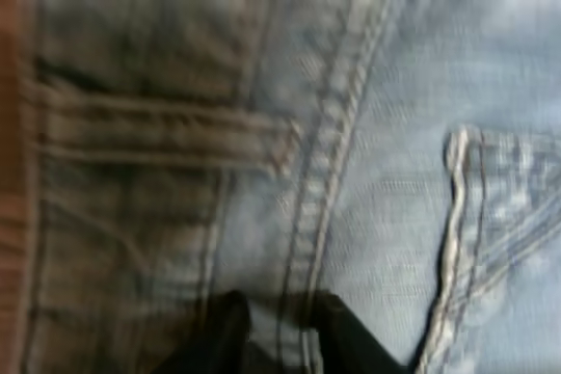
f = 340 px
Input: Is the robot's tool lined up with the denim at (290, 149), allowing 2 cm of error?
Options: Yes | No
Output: No
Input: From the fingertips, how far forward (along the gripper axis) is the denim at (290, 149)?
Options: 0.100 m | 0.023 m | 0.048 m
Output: 0.023 m
